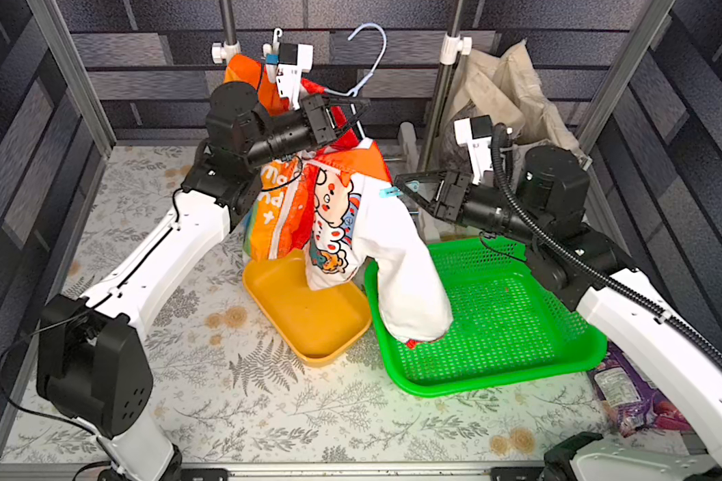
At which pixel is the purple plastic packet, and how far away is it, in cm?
(636, 408), 79.9 cm
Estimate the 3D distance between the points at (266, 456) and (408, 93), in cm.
79.9
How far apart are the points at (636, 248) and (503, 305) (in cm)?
35.5
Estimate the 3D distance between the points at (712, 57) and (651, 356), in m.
0.648
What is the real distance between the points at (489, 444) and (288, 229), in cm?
48.2
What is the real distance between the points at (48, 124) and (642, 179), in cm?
124.1
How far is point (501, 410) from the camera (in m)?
0.839
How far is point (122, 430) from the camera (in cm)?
48.1
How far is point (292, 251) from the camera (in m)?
0.931
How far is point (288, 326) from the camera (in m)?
0.943
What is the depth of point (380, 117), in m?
1.231
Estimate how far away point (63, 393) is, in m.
0.473
